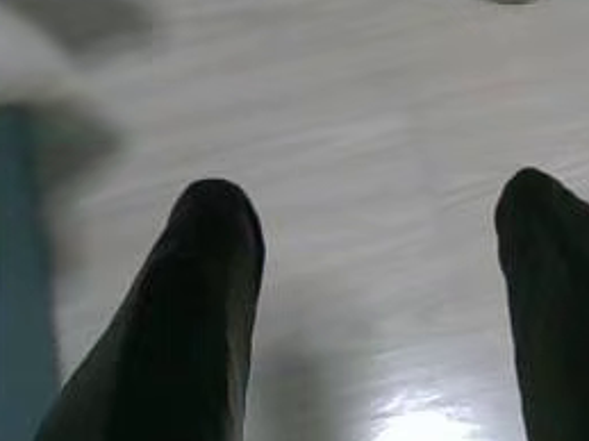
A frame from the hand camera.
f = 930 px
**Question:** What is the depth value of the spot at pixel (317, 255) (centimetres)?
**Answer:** Along the camera's viewing axis, the spot at pixel (317, 255) is 72.3 cm out.

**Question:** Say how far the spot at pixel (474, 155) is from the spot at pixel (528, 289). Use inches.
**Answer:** The distance separating the spot at pixel (474, 155) and the spot at pixel (528, 289) is roughly 25.8 in.

